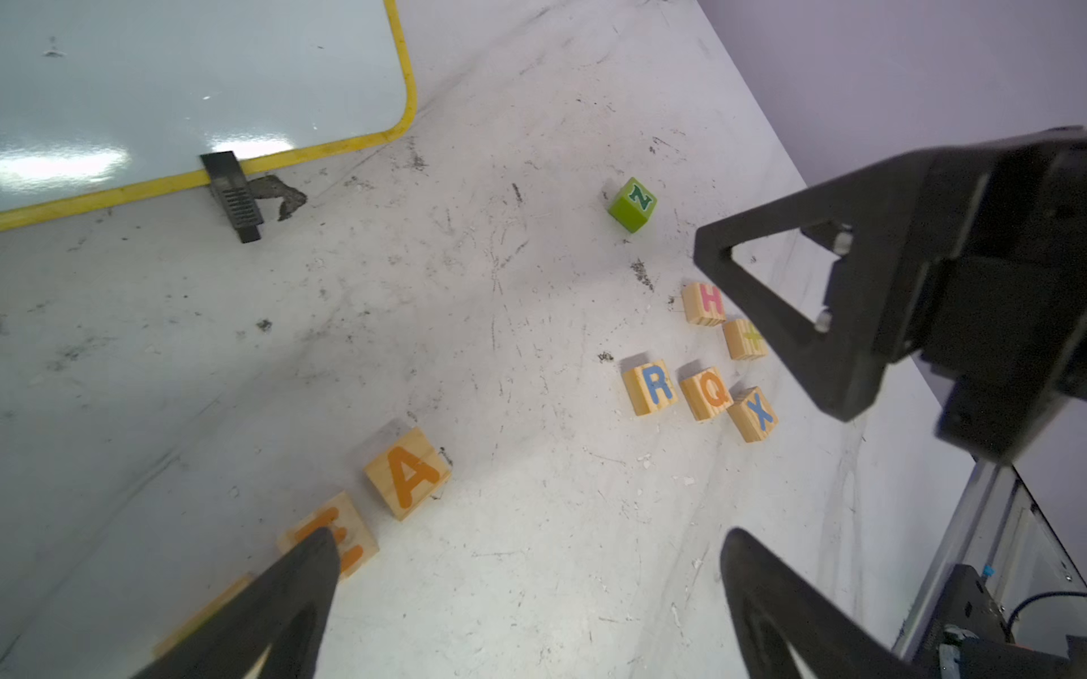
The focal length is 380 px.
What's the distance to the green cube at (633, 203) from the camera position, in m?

The depth is 0.310 metres.

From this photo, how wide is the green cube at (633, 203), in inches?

Close to 1.3 inches.

